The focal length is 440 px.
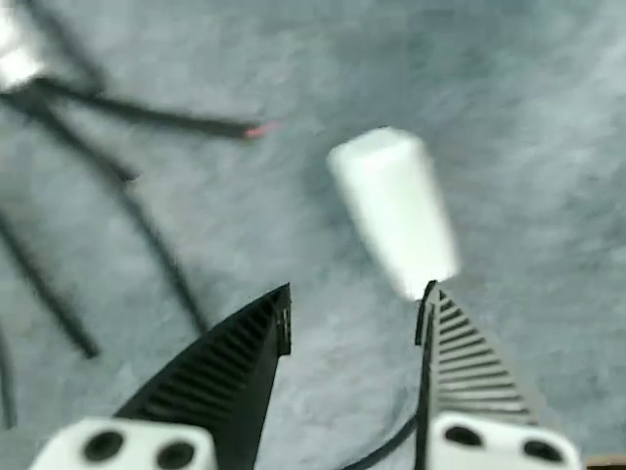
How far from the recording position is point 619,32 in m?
0.131

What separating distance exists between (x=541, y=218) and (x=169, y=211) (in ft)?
0.434

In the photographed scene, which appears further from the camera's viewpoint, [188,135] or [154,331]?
[154,331]

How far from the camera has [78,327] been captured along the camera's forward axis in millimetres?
184

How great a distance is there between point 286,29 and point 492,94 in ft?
0.221

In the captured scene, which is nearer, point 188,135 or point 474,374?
point 474,374

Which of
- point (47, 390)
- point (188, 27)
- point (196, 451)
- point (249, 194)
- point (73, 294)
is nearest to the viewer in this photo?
point (196, 451)

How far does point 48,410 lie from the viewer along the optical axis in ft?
0.668

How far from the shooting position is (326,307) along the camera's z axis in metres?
0.174

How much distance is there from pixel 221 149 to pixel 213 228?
0.030 meters

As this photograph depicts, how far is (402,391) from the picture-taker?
189 mm

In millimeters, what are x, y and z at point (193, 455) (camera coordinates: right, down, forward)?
(-20, 36, 73)

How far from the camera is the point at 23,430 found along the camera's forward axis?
21.0 centimetres

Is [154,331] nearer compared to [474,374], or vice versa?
[474,374]

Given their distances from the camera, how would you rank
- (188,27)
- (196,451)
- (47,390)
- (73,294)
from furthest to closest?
1. (47,390)
2. (73,294)
3. (188,27)
4. (196,451)

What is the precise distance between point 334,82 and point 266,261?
6.9 cm

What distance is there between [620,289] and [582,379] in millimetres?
43

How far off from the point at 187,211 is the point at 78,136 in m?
0.044

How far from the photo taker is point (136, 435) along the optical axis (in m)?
0.074

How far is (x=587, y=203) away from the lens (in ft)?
0.498

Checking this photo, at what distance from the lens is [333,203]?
0.157 metres

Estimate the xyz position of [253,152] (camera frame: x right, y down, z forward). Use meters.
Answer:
(-0.020, -0.028, 0.151)

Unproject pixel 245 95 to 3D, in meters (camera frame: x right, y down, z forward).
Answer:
(-0.021, -0.045, 0.144)
